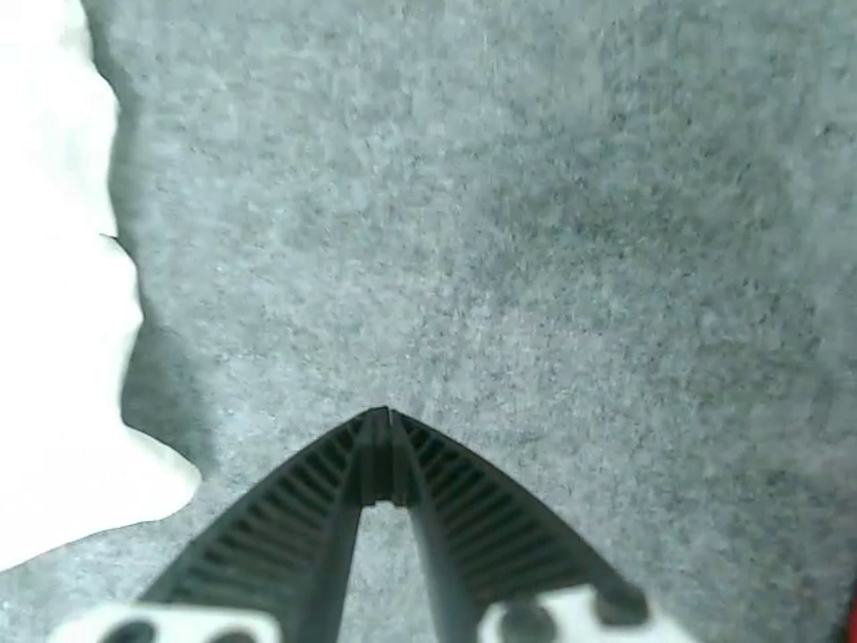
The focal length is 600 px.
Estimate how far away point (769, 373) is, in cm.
21.8
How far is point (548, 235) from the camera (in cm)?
21.5
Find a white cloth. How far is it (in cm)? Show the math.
Position in the image: (55, 295)
Edge pixels: (100, 74), (100, 531)
Apparent size = 531 - 74 = 457 px
Actual size ~ 16.4 cm
Distance from the camera = focal length * actual size / apparent size = 600 * 16.4 / 457 = 21.5 cm
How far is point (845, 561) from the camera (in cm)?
22.7
